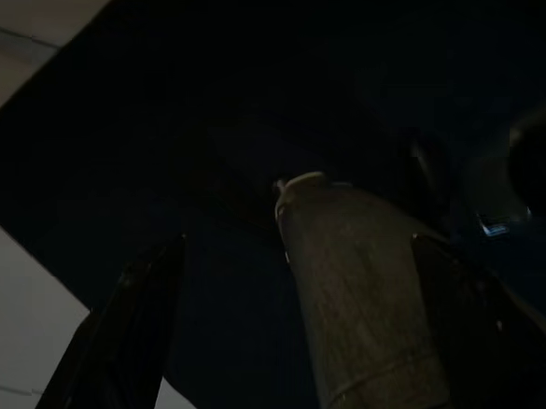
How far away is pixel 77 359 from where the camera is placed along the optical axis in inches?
2.59

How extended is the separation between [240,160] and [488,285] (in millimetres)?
573

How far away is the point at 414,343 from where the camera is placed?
10.2cm

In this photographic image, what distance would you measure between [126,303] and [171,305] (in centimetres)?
2.2

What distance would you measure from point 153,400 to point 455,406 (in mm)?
71

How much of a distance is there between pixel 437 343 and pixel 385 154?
567 mm

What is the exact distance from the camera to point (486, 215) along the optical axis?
0.388m

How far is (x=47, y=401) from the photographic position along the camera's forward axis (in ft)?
0.198

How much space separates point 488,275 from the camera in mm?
81

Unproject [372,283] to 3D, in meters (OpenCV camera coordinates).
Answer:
(0.032, 0.026, 0.121)

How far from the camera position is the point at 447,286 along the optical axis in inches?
3.52

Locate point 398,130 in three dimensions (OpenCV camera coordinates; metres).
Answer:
(0.211, -0.126, 0.626)

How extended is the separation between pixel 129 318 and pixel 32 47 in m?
0.624

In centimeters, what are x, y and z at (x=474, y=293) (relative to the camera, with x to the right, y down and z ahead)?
(4.3, 1.9, 7.9)

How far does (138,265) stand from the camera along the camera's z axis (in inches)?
3.44

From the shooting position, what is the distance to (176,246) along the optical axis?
107 mm

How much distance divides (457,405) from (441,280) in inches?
1.12

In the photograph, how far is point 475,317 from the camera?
0.078 m
